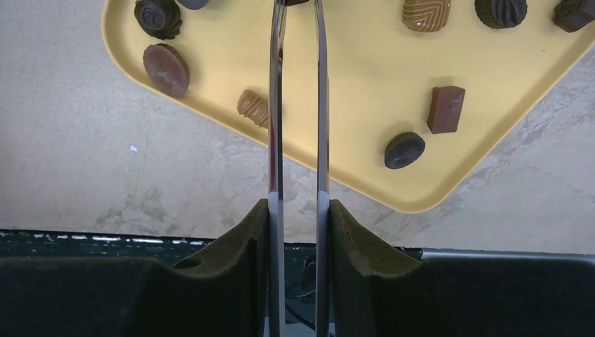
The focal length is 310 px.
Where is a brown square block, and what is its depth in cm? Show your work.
Pixel: (447, 95)
Edges: (441, 133), (449, 86)
Apparent span = √((449 - 441)² + (133 - 86)²) = 48 px
True span ≈ 3.7 cm
Depth = focal length · true span / apparent span = 310 · 3.7 / 48 = 23.9 cm
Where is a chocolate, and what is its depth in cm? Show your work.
Pixel: (160, 27)
Edges: (137, 20), (180, 20)
Apparent span = 180 - 137 = 43 px
True span ≈ 2.6 cm
Depth = focal length · true span / apparent span = 310 · 2.6 / 43 = 18.7 cm
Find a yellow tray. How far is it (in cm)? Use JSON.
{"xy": [391, 62], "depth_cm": 23.2}
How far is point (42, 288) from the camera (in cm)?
3.2
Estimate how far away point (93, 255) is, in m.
0.305
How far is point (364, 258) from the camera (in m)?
0.078
